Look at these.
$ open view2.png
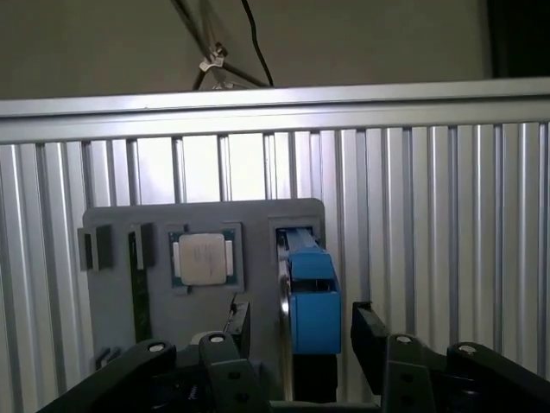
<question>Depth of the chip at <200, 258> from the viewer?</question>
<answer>274 millimeters</answer>
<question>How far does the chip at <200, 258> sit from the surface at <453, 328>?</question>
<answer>230 millimeters</answer>
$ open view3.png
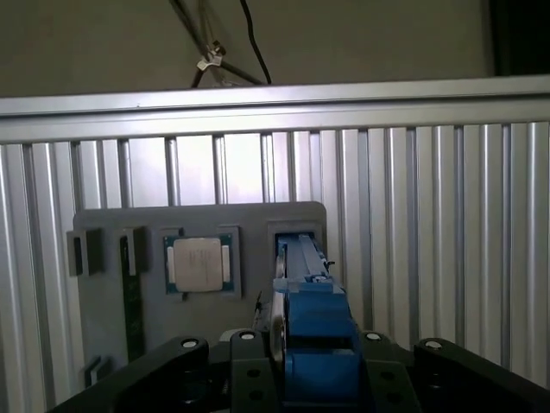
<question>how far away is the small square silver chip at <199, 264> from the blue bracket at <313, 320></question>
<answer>164 millimeters</answer>
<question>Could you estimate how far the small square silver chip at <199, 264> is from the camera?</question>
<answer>262 millimeters</answer>
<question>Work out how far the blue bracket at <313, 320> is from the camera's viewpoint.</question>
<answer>114 millimeters</answer>
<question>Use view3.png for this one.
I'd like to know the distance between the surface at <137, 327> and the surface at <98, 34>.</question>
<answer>1083 millimeters</answer>
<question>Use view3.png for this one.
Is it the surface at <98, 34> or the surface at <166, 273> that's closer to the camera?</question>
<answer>the surface at <166, 273></answer>
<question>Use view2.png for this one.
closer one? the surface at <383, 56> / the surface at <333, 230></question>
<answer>the surface at <333, 230></answer>
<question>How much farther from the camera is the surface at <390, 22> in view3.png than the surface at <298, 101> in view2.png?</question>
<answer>752 millimeters</answer>
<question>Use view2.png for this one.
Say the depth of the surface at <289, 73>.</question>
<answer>1016 millimeters</answer>
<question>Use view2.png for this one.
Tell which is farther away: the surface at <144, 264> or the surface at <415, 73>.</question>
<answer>the surface at <415, 73></answer>
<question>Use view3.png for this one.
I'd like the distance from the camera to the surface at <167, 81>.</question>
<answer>1042 millimeters</answer>
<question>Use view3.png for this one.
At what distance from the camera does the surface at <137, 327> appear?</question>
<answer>268 millimeters</answer>
